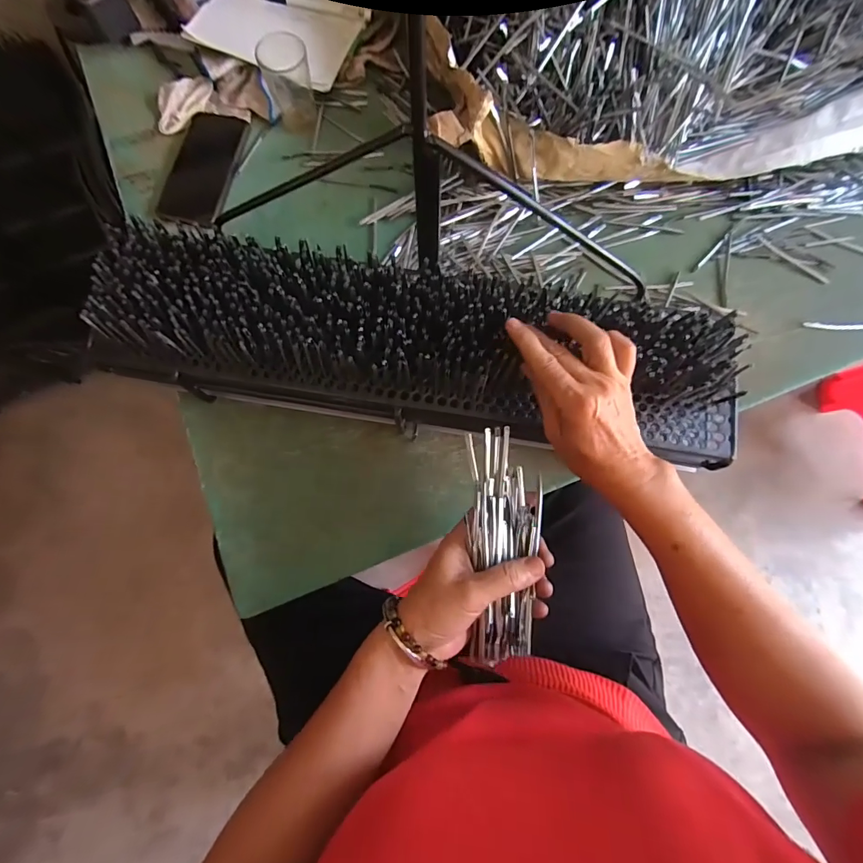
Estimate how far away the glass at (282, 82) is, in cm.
52.8
